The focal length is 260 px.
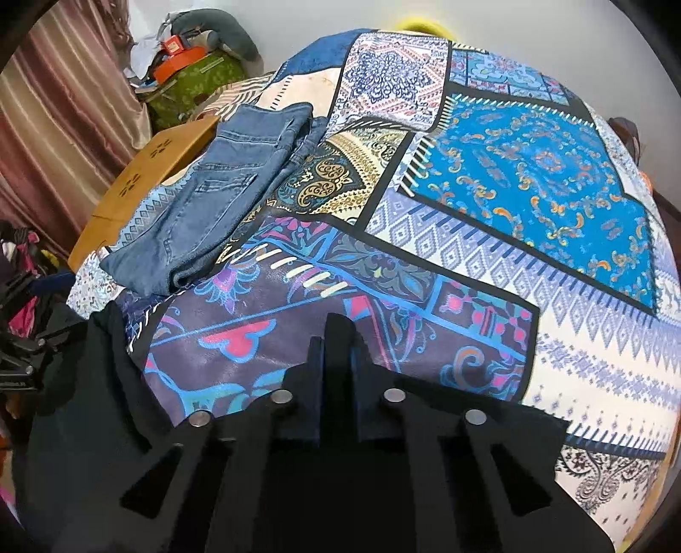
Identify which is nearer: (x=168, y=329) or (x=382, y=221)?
(x=168, y=329)

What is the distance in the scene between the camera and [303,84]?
34.7cm

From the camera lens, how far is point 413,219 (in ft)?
0.526

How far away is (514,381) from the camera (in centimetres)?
11.0

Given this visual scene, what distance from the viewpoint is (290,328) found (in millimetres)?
127

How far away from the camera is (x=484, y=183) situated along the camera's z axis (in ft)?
0.554

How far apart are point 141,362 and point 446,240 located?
205 millimetres

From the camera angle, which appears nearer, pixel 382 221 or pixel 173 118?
pixel 382 221

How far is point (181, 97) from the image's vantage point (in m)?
0.914

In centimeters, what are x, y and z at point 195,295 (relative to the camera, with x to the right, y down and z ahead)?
(-7.9, 0.7, 13.5)

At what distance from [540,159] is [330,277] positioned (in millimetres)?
241

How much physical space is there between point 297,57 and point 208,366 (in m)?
0.585

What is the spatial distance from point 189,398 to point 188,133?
2.199 feet

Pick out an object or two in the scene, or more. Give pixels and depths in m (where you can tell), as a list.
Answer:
- patchwork bedsheet (511, 192): 0.165 m
- curtain (64, 128)

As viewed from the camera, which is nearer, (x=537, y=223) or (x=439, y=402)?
(x=439, y=402)

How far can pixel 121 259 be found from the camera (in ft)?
0.865

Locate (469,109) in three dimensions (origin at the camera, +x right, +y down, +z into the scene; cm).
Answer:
(17.2, -22.2, 24.9)

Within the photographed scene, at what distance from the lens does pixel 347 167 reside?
0.178 m
